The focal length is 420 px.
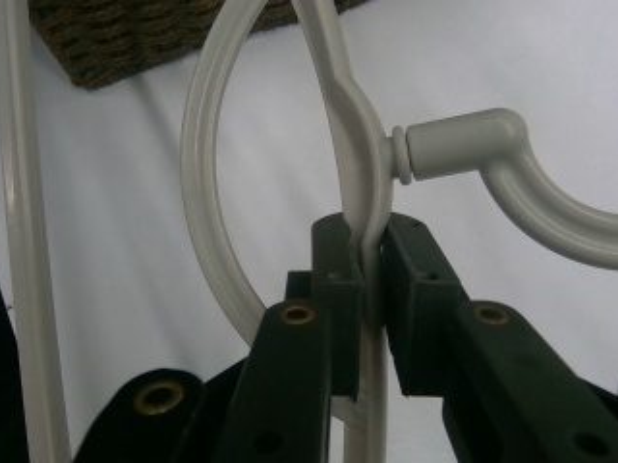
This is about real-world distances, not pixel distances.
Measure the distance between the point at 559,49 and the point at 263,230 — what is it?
0.870ft

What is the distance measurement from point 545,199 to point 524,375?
1.70 inches

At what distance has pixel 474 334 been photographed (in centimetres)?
6.3

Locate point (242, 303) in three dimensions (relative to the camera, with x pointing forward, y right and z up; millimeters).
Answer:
(96, -15, -16)

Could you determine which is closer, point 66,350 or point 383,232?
point 383,232

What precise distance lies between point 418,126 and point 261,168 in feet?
0.60

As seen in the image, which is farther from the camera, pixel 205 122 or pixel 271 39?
pixel 271 39

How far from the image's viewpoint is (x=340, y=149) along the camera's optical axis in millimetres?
93

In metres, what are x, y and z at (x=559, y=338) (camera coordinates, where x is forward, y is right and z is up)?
(0.239, 0.147, -0.063)

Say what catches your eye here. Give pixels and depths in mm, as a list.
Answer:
- hook (593, 218): 83 mm

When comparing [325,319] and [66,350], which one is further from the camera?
[66,350]

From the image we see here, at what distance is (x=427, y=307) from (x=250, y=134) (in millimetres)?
220

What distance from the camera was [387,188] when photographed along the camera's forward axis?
8.9 centimetres

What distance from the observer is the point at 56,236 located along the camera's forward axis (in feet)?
0.80

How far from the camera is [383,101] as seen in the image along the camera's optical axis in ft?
0.93

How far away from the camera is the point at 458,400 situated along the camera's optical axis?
0.07 metres

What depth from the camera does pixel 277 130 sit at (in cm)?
27.3

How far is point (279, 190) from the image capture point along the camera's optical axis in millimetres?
259
